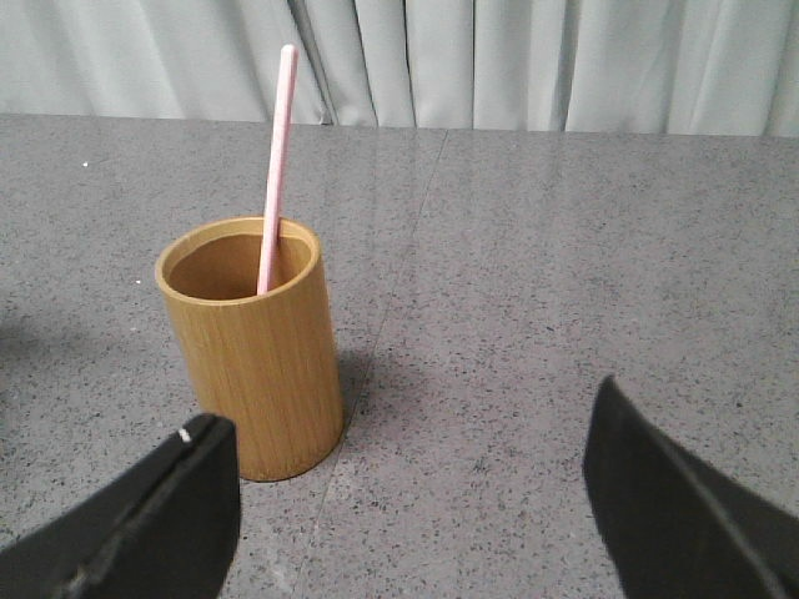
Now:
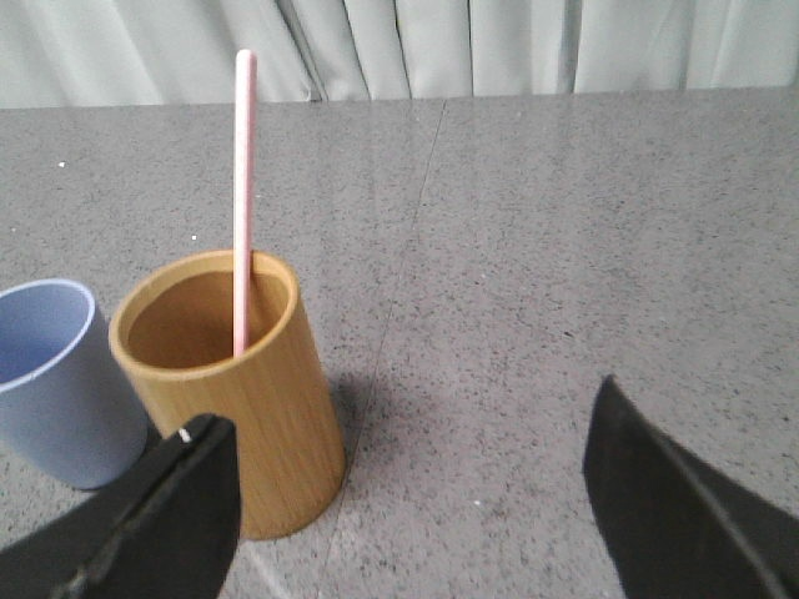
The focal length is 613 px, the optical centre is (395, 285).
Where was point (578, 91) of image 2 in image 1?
[569, 130]
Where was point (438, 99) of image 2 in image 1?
[441, 129]
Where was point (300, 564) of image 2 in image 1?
[299, 502]
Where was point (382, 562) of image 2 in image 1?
[374, 503]
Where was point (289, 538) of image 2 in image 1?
[289, 481]
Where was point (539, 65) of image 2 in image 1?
[534, 105]
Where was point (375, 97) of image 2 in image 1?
[382, 124]
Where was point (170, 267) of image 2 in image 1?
[207, 227]
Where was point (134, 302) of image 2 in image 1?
[175, 251]
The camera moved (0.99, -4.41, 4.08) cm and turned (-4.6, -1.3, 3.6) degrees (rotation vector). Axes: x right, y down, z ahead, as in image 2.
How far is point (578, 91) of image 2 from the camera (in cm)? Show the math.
In image 1: (569, 130)
Lens distortion: small
Without the rotation = (569, 130) rotated by (4.6, 1.3, -3.6) degrees = (577, 64)
Disparity in y = 64 - 91 = -27 px
Pixels from centre = 64 - 285 = -221 px
Depth = (focal length * move down - pixels from centre * move ahead) / disparity = (613 * (-4.41) - (-221) * 4.08) / (-27) = (-2703.33 - (-901.68)) / (-27) = -1801.65 / (-27) = 66.7 cm
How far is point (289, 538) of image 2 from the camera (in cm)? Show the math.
In image 1: (289, 481)
Lens distortion: small
Without the rotation = (289, 481) rotated by (4.6, 1.3, -3.6) degrees = (316, 433)
Disparity in y = 433 - 538 = -105 px
Pixels from centre = 433 - 285 = 148 px
Depth = (focal length * move down - pixels from centre * move ahead) / disparity = (613 * (-4.41) - 148 * 4.08) / (-105) = (-2703.33 - 603.84) / (-105) = -3307.17 / (-105) = 31.5 cm
